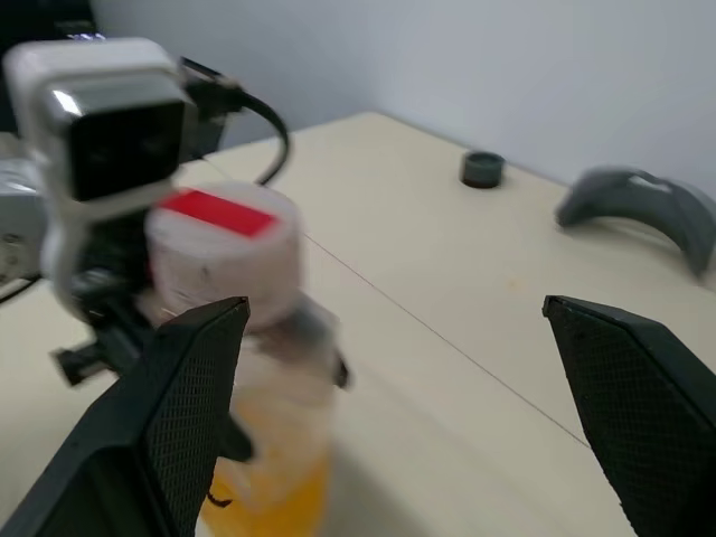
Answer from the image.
Q1. So how far away from us is the spot at (436,420) in this picture? Roughly is fine.
A1. Maybe 31 cm.

Q2. Who's closer to the camera, the spot at (487,474) or the spot at (615,449)?
A2. The spot at (615,449) is nearer.

Q3. Which of the two, the spot at (203,471) or the spot at (580,213), is further from the camera?
A3. Probably the spot at (580,213).

Q4. Say how far the spot at (705,286) is from the spot at (669,218). Roughly is fine.
A4. ~8 cm

Q5. Guess how far the spot at (669,218) is from the lens. Roughly is fine.
A5. Around 47 cm.

Q6. Estimate depth: the spot at (705,286). Roughly is fine.
A6. That's 44 cm.

Q7. Estimate the distance that separates the spot at (580,213) and the spot at (615,449). Roughly is fine.
A7. My estimate is 47 cm.

